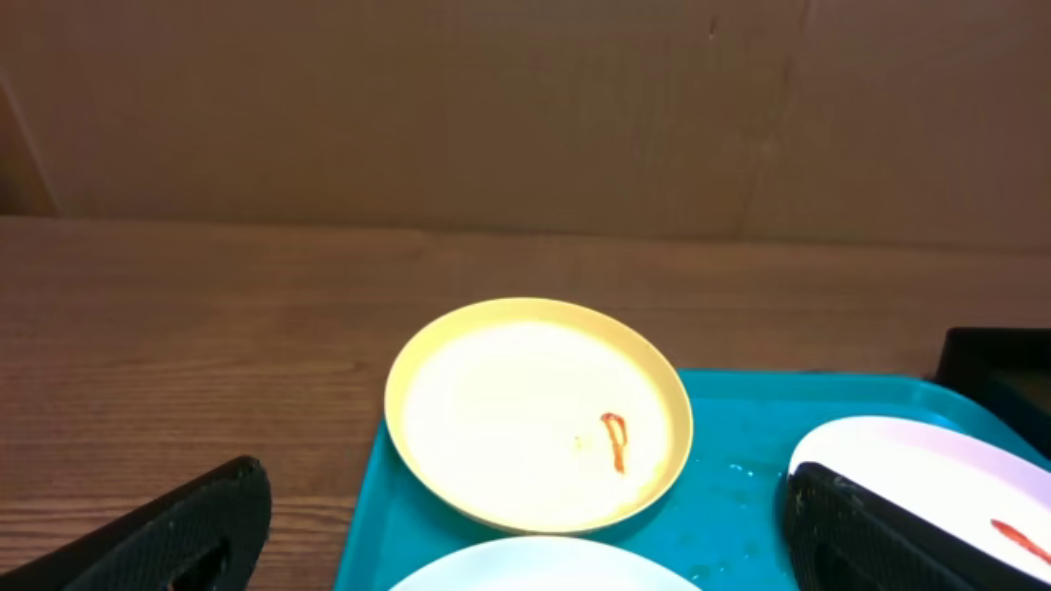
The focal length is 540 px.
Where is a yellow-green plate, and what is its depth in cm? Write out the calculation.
Pixel: (539, 416)
Edge pixels: (385, 415), (690, 415)
Size in pixels = 690 − 385 = 305 px
True size ≈ 18.2 cm
Distance from the camera = focal length × true size ÷ size in pixels = 540 × 18.2 ÷ 305 = 32.2 cm
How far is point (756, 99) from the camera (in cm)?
56.4
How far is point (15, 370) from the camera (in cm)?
36.0
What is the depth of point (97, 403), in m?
0.339
